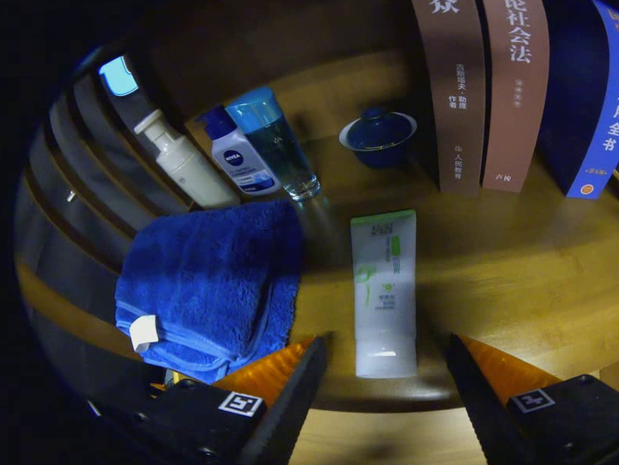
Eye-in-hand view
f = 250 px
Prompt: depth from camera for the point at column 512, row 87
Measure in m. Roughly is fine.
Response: about 0.09 m

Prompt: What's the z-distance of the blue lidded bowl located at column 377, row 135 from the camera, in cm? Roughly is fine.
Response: about 22 cm

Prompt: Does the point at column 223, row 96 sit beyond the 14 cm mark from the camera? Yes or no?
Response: yes

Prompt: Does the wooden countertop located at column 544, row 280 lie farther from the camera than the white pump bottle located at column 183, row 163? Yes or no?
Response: no

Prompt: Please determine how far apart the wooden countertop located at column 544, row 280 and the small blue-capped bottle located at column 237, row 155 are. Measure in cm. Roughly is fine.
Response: about 31 cm

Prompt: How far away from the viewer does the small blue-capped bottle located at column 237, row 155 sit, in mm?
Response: about 254 mm

